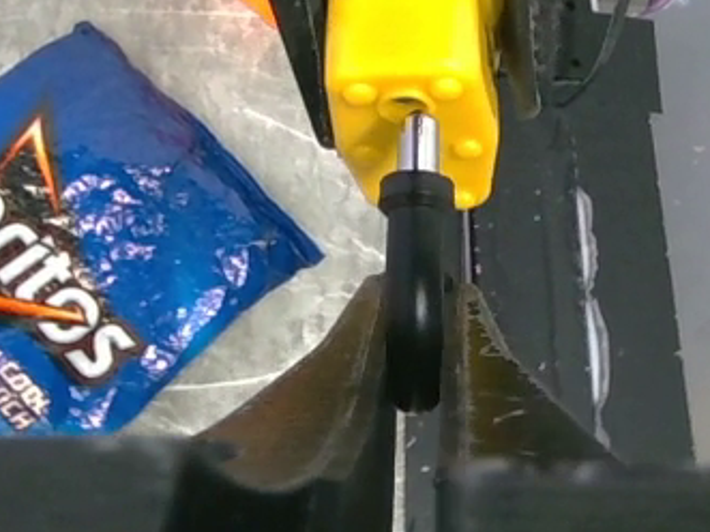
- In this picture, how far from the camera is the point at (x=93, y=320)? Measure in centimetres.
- Roughly 39.5 centimetres
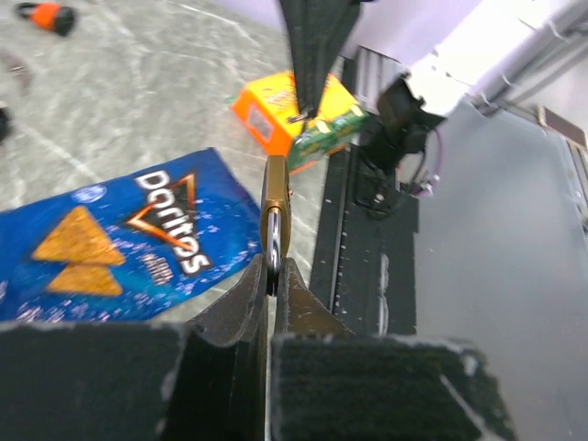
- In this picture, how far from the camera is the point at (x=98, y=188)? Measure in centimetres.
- Roughly 39.3 centimetres
